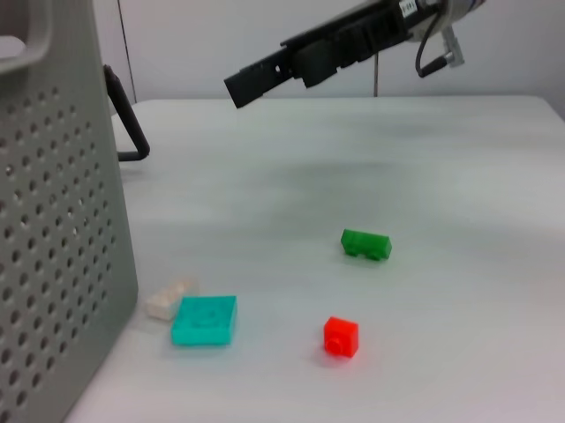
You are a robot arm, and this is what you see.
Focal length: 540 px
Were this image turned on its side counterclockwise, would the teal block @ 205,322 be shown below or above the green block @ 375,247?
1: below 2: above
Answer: 1
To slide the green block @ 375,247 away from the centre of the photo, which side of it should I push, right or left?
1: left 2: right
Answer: 1
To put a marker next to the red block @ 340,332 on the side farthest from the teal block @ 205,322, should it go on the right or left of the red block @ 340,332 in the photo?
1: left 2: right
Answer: 2
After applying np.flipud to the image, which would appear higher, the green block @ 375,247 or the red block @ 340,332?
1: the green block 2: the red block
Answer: 2
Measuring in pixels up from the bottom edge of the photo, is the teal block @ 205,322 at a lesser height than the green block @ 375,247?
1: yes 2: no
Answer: 1
